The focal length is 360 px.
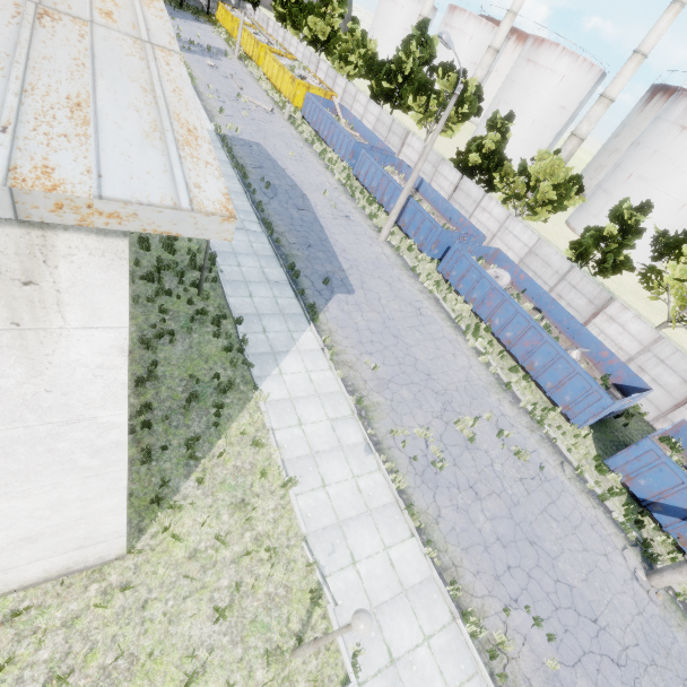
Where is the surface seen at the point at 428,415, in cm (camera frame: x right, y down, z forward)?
(324, 271, 1379)

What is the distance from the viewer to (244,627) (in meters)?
7.43

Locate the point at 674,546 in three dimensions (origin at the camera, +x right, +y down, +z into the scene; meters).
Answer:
(12.63, 7.74, 14.03)

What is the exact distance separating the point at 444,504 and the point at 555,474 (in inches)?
233

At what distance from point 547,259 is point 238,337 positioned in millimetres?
21284

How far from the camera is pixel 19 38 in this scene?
2620 mm

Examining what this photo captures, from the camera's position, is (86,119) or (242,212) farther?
(242,212)

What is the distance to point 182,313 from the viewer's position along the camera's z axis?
12.5 m

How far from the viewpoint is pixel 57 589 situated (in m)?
6.75

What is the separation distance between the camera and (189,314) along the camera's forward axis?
1262 cm

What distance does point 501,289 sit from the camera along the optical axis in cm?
1934

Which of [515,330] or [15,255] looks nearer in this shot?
[15,255]

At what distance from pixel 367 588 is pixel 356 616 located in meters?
4.06

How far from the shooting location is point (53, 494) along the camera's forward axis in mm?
4697

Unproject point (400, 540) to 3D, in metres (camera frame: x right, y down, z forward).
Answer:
(1.56, 5.37, 9.97)

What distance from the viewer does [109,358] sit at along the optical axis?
3.39m

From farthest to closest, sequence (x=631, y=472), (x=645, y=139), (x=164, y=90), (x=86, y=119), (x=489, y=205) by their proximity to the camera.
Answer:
(x=645, y=139)
(x=489, y=205)
(x=631, y=472)
(x=164, y=90)
(x=86, y=119)

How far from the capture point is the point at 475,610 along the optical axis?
30.7 feet

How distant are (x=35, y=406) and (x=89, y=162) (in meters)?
2.58

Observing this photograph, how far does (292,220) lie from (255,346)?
10.4m

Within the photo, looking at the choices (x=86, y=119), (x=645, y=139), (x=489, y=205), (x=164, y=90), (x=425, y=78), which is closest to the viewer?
(x=86, y=119)

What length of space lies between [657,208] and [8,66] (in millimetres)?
58385

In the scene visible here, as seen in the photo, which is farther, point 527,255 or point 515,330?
point 527,255
